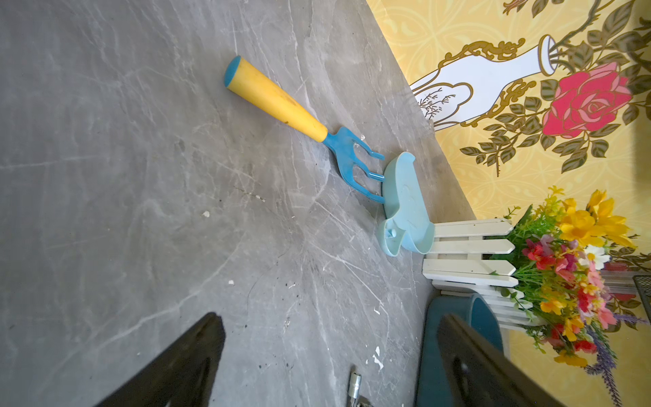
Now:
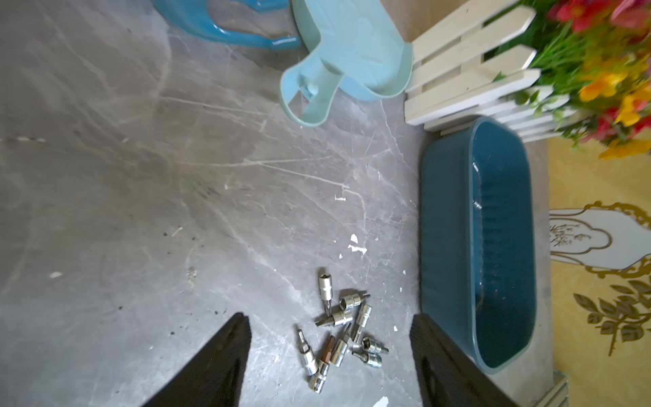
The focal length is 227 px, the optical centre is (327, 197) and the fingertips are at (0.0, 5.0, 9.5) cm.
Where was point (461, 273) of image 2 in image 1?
out of view
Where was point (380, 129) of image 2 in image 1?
[407, 271]
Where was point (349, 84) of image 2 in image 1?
[403, 236]
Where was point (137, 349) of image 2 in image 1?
[238, 368]
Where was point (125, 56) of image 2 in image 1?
[310, 174]
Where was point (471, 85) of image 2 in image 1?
[474, 270]
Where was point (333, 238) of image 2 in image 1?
[366, 343]
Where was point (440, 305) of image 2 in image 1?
out of view
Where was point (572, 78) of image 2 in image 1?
[535, 293]
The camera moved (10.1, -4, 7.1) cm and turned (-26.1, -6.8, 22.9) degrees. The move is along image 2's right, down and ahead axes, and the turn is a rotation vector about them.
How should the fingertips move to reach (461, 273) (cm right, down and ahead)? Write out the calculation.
In image 1: out of view, so can't triangulate
Estimated depth: about 21.6 cm
Right of the camera: about 12.8 cm
Down from the camera: about 6.8 cm
From the fingertips = (right, down, depth) - fingertips = (12.8, 6.8, 21.6) - (0.0, 5.0, 9.5) = (12.8, 1.8, 12.1) cm
Between the fingers? no
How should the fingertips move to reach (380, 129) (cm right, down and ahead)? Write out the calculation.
In image 1: (407, 271)
Lens distortion: small
With the camera's turn undone = (407, 271) rotated by (26.1, 6.8, -22.9) degrees = (440, 124)
Disparity in x = 440 - 380 = 60 px
Pixels from centre = 440 - 327 = 113 px
Depth = (focal length * move right - pixels from centre * move ahead) / disparity = (227 * 10.1 - 113 * 7.1) / 60 = (2292.7 - 802.3) / 60 = 1490.4 / 60 = 24.8 cm
Right of the camera: about 5.8 cm
Down from the camera: about -6.9 cm
From the fingertips = (right, down, depth) - fingertips = (5.8, -6.9, 24.8) - (0.0, 5.0, 9.5) = (5.8, -11.9, 15.3) cm
Between the fingers? no
